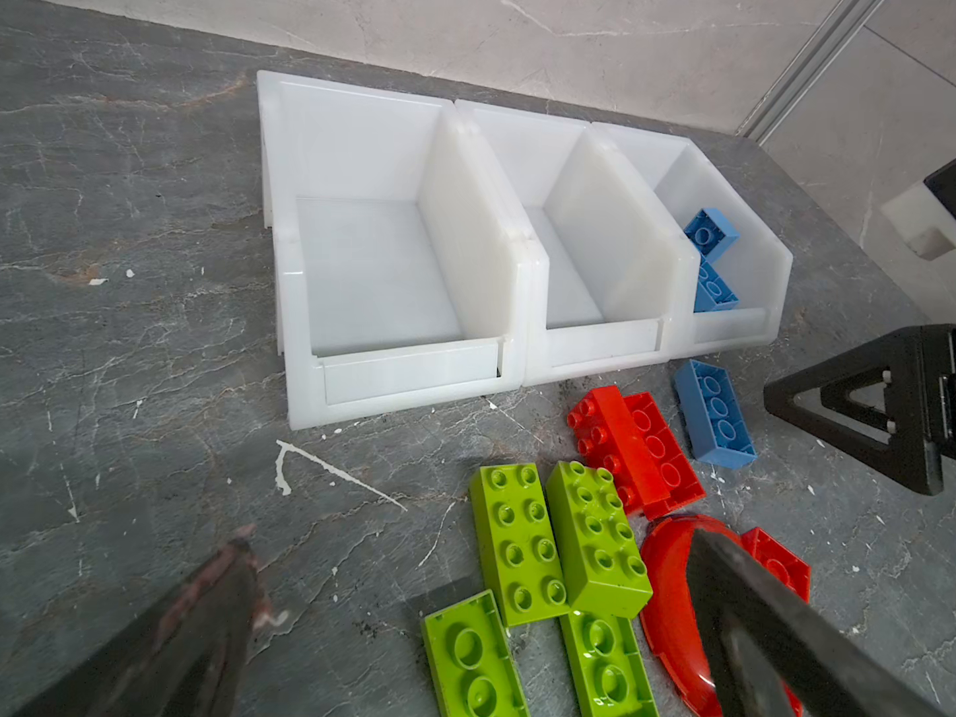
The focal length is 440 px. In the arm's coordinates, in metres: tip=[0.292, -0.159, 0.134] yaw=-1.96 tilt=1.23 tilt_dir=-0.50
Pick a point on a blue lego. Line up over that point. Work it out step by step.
Blue lego: at (705, 391)
Where the gripper would land: (383, 662)
Error right in the picture ~ 0.197 m
Error up in the picture ~ 0.145 m
Picture right, in the arm's axes = (cos(yaw), sin(yaw)) = (cos(-1.96), sin(-1.96)) = (-0.379, -0.925)
Picture up, in the arm's axes = (-sin(yaw), cos(yaw)) = (0.925, -0.379)
Move = error right * picture right + error up * picture up = 0.197 * (-0.379, -0.925) + 0.145 * (0.925, -0.379) = (0.059, -0.237) m
New position = tip + move = (0.292, -0.159) + (0.059, -0.237) = (0.351, -0.396) m
Distance to move = sqrt(0.059**2 + (-0.237)**2) = 0.244 m
Lined up already (within 0.02 m)? 0.244 >= 0.02, so no
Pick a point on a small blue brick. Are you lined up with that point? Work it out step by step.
Small blue brick: at (714, 298)
Where the gripper would land: (383, 662)
Error right in the picture ~ 0.215 m
Error up in the picture ~ 0.211 m
Picture right, in the arm's axes = (cos(yaw), sin(yaw)) = (cos(-1.96), sin(-1.96)) = (-0.379, -0.925)
Picture up, in the arm's axes = (-sin(yaw), cos(yaw)) = (0.925, -0.379)
Move = error right * picture right + error up * picture up = 0.215 * (-0.379, -0.925) + 0.211 * (0.925, -0.379) = (0.114, -0.279) m
New position = tip + move = (0.292, -0.159) + (0.114, -0.279) = (0.406, -0.438) m
Distance to move = sqrt(0.114**2 + (-0.279)**2) = 0.301 m
Lined up (within 0.02 m)? 0.301 >= 0.02, so no
